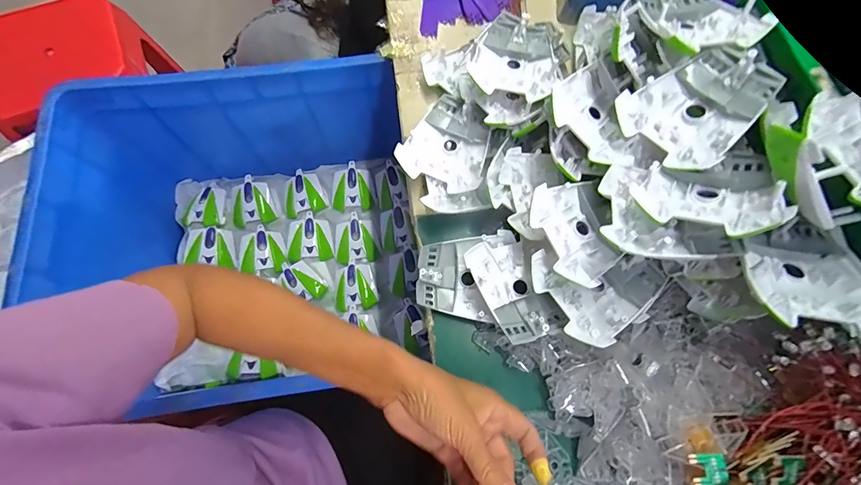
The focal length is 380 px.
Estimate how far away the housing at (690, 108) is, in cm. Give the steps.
Opposite edges: (755, 56), (662, 164)
Physical size ~ 12.8 cm
Apparent size = sqrt((755 - 662)**2 + (164 - 56)**2) = 143 px
Distance = focal length * physical size / apparent size = 380 * 12.8 / 143 = 34.0 cm
